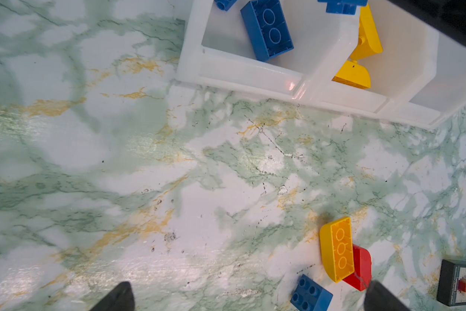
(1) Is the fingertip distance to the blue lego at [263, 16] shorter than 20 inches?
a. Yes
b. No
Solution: a.
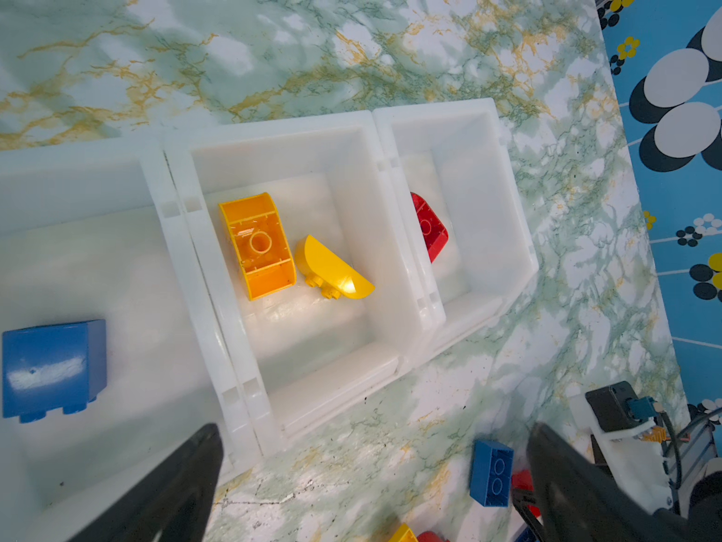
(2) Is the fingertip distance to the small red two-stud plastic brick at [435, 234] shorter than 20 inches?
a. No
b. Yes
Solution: b.
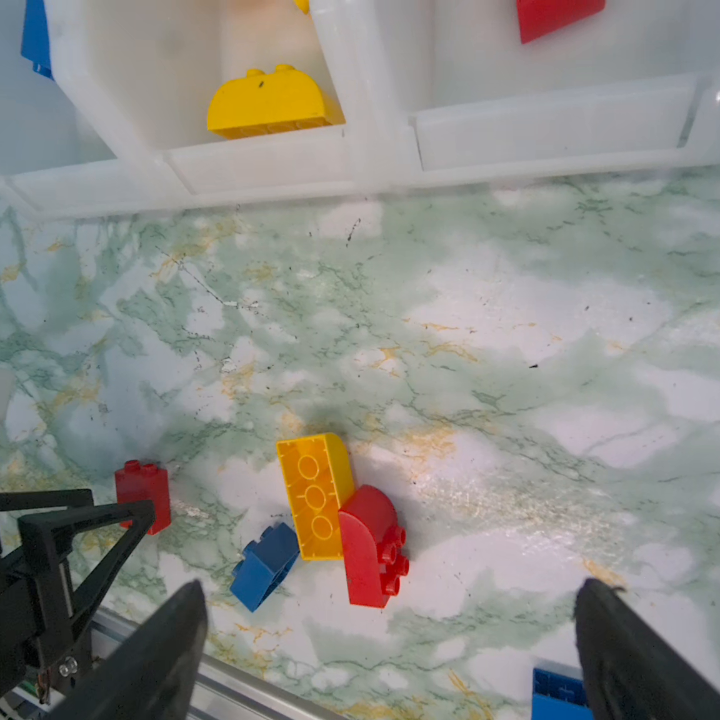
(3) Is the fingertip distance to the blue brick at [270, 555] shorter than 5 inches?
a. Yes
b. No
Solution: b.
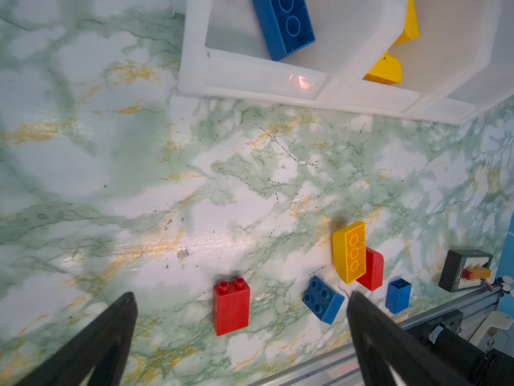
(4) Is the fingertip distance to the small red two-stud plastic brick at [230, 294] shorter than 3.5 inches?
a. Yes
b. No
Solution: b.
